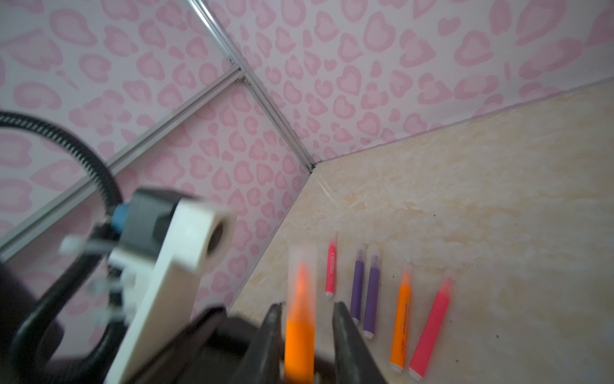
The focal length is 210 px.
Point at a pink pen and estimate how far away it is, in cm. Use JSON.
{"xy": [331, 271], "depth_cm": 41.0}
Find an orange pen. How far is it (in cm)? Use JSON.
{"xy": [401, 323], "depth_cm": 28.2}
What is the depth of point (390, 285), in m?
0.34
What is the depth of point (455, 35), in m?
0.42
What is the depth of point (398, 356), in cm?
26.1
